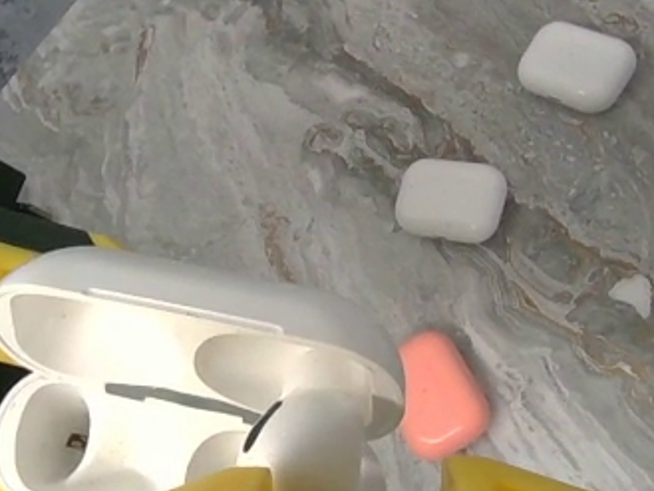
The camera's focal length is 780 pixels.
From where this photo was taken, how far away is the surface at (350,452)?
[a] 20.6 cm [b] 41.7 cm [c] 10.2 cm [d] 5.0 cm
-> [c]
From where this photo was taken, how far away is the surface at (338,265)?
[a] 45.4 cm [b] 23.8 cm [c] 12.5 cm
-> [a]
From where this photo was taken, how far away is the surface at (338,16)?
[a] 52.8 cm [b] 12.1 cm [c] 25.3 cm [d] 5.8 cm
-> [a]
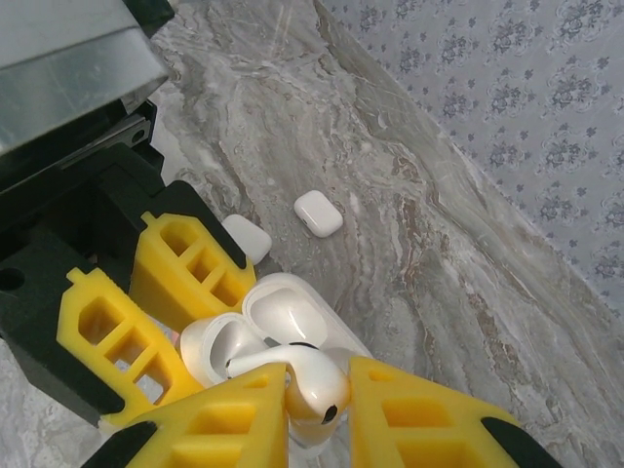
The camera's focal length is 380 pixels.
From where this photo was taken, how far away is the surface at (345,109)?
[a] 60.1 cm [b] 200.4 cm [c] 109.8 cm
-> [a]
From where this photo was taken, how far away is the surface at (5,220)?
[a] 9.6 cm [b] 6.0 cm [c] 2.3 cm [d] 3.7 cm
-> [a]
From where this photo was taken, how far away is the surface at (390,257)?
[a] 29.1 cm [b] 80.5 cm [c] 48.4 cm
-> [c]
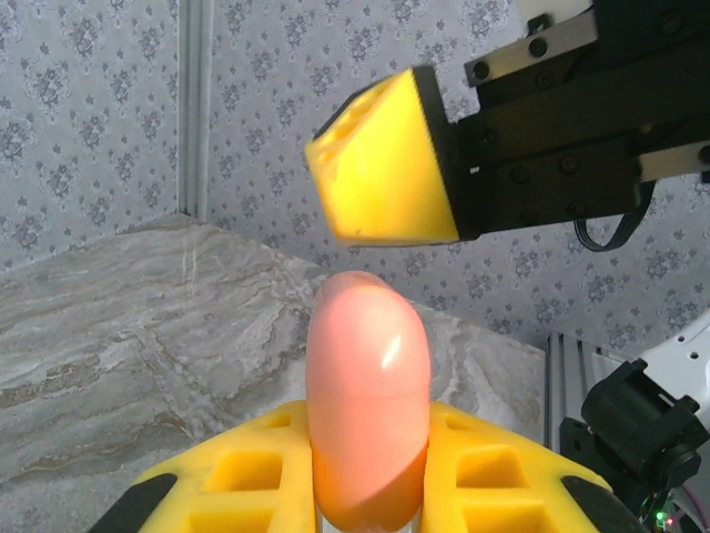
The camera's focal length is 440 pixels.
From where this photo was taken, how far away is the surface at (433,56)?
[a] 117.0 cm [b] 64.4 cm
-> [b]
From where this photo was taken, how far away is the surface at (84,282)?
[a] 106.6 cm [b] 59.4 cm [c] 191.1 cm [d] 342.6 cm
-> [b]
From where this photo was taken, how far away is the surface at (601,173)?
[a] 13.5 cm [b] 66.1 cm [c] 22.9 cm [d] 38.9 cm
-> [a]
